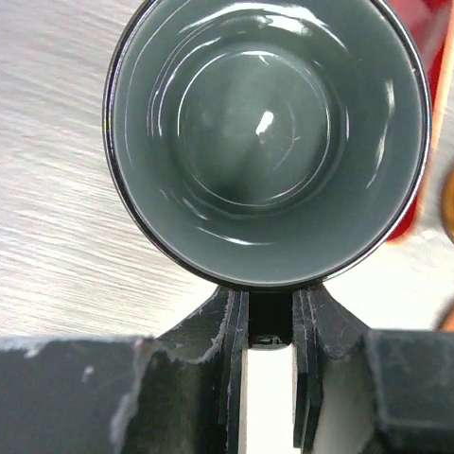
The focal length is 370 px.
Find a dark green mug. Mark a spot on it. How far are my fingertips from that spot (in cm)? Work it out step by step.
Where the fingertips would meet: at (273, 274), depth ~ 14.9 cm
Dark green mug: at (267, 125), depth ~ 12.9 cm
Forward = object depth - fingertip depth = 12.9 - 14.9 = -2.0 cm
Right of the fingertips ~ -0.2 cm
Down from the fingertips ~ -5.4 cm
Total distance = sqrt(forward**2 + right**2 + down**2) = sqrt((-2.0)**2 + (-0.2)**2 + (-5.4)**2) = 5.8 cm
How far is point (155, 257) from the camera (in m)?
0.308
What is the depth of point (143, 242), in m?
0.305
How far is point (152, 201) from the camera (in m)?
0.103
